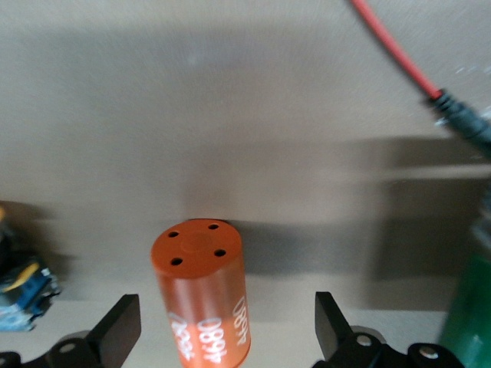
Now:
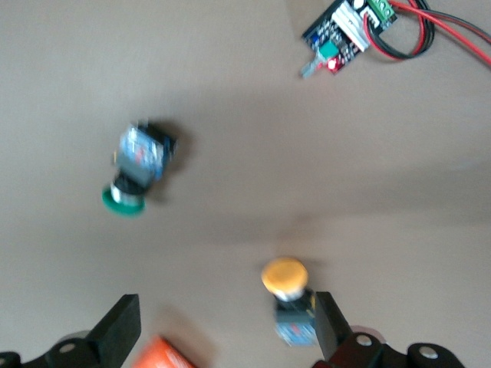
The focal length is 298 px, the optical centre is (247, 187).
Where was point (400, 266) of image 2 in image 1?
[152, 221]
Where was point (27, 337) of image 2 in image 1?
out of view
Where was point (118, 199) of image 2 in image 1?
out of view
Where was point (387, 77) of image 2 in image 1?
out of view
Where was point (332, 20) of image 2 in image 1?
out of view
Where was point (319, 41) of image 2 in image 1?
out of view
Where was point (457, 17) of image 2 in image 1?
out of view
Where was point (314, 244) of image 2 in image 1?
[22, 179]
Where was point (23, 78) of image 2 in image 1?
out of view
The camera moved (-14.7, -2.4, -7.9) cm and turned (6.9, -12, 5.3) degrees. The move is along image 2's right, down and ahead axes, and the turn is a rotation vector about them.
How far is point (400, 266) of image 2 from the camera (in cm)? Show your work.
Match in image 1: (152, 221)
Lens distortion: small
Without the rotation = (152, 221) rotated by (-6.9, 12, -5.3) degrees = (221, 262)
Parallax in x = 221 − 400 = -179 px
Pixels from centre = 221 − 247 = -26 px
Depth = (focal length × move right − pixels from centre × move ahead) / parallax = (298 × (-14.7) − (-26) × (-7.9)) / (-179) = (-4380.6 − 205.4) / (-179) = -4586 / (-179) = 25.6 cm
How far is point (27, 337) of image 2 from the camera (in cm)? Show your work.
Match in image 1: out of view, so can't triangulate
Depth by eye ≈ 43.2 cm
